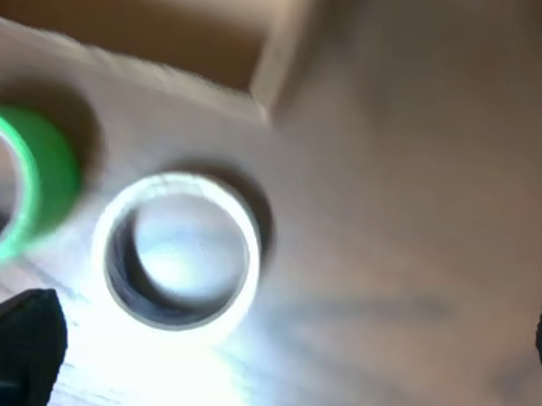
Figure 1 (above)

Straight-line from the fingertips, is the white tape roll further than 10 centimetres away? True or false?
True.
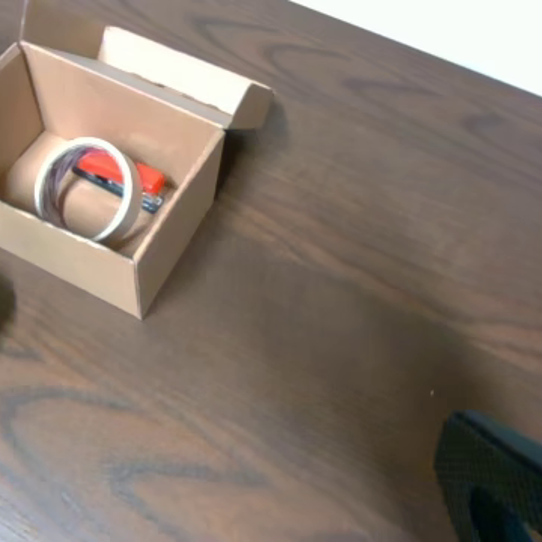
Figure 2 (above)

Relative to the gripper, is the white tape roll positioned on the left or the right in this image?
left
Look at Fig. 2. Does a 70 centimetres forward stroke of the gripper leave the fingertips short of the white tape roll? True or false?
False.
